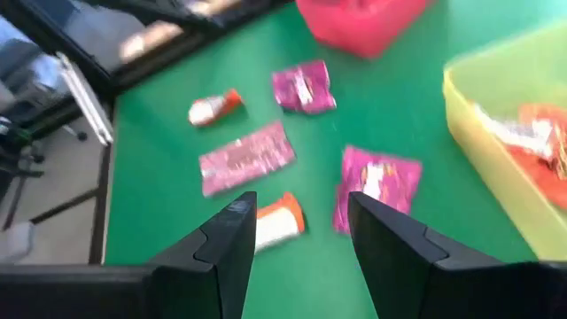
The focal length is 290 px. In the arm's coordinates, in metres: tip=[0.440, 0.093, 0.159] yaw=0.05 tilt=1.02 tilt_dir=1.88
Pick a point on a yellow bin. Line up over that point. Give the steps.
Yellow bin: pixel (518, 133)
Where the gripper would land: (370, 286)
Error right in the image ≈ 0.130 m
Error up in the image ≈ 0.093 m
Image right, in the arm's axes = (cos(yaw), sin(yaw)) = (cos(0.05), sin(0.05)) = (0.999, 0.050)
Image up, in the arm's axes = (-sin(yaw), cos(yaw)) = (-0.050, 0.999)
Move = error right · image right + error up · image up = 0.130 · (0.999, 0.050) + 0.093 · (-0.050, 0.999) = (0.125, 0.099) m
Goal = tip + move = (0.440, 0.093) + (0.125, 0.099) = (0.565, 0.192) m
Length of the move = √(0.125² + 0.099²) = 0.159 m
Lined up already (within 0.02 m)? 0.159 ≥ 0.02, so no
